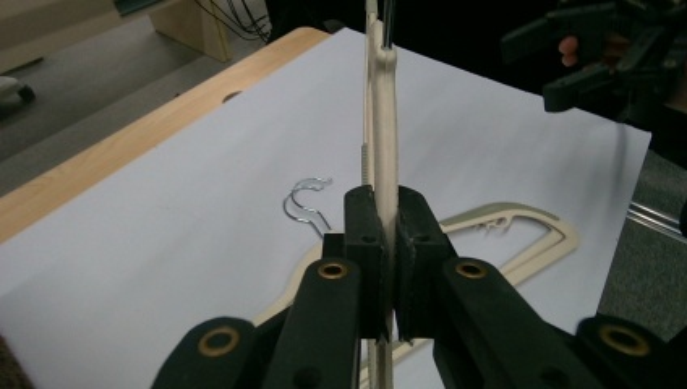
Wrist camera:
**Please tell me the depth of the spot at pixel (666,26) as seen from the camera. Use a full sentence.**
The distance between the lens and the spot at pixel (666,26) is 240 millimetres.

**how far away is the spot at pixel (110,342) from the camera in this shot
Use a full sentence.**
The camera sees the spot at pixel (110,342) at a depth of 293 millimetres.

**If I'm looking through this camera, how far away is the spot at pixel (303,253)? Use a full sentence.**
Relative to the camera, the spot at pixel (303,253) sits at a depth of 347 millimetres.

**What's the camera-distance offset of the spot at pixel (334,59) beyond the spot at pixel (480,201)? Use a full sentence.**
The additional distance from the camera to the spot at pixel (334,59), beyond the spot at pixel (480,201), is 187 millimetres.

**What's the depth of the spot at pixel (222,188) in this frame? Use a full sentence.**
Measured from the camera, the spot at pixel (222,188) is 400 millimetres away.

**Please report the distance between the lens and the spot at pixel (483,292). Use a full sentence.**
Measured from the camera, the spot at pixel (483,292) is 65 millimetres away.

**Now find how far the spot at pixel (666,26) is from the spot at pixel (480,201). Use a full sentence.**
The vector from the spot at pixel (480,201) to the spot at pixel (666,26) has a length of 204 millimetres.

